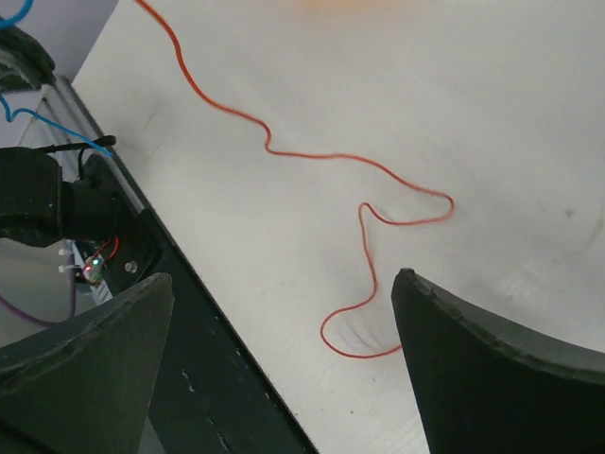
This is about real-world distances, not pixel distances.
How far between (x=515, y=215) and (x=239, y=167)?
0.236 metres

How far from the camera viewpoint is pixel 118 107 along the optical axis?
0.513 meters

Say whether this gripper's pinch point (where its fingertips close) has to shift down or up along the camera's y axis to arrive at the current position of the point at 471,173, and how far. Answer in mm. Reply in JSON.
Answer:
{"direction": "up", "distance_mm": 55}

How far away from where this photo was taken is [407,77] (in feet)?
1.024

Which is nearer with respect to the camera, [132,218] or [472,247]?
[472,247]

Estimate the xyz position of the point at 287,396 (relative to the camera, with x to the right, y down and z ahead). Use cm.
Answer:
(-1.2, 13.3, 31.7)

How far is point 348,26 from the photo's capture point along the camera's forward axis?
348mm

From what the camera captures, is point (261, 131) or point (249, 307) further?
point (261, 131)

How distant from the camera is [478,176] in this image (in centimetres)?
27.3

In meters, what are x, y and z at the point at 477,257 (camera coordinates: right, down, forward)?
(0.112, 0.020, 0.265)

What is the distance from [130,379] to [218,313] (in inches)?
10.79

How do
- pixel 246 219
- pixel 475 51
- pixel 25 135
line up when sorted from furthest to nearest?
pixel 25 135 → pixel 246 219 → pixel 475 51

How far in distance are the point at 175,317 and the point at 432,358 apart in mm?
332

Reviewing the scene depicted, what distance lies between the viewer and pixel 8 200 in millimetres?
358

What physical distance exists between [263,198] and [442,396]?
0.914ft

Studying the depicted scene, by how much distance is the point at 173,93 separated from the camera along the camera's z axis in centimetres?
45.9

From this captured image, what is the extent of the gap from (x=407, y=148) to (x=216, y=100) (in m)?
0.216

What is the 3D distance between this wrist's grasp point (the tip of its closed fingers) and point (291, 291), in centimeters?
18.7

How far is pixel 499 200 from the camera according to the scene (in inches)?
10.41

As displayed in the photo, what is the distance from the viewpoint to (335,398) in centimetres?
29.8

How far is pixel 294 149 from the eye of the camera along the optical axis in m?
0.356

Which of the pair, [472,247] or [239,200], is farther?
[239,200]

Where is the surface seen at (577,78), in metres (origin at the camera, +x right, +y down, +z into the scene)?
(0.167, -0.091, 0.254)

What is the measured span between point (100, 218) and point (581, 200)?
0.433 meters

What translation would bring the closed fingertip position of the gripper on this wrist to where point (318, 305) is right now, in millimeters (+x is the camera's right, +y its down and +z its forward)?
(19, 42, 168)

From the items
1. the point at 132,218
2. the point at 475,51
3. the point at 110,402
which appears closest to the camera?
the point at 110,402

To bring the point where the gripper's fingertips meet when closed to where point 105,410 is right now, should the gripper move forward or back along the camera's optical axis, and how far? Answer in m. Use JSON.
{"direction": "back", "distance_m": 0.059}
